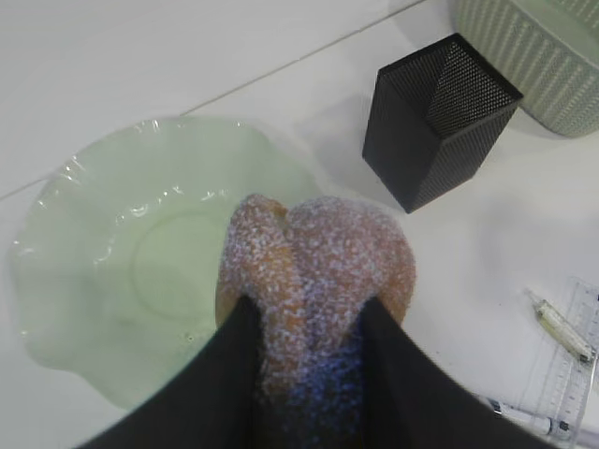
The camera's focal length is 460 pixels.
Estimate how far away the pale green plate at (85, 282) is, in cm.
31.6
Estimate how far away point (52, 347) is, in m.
0.293
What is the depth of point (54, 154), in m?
0.417
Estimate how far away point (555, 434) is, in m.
0.309
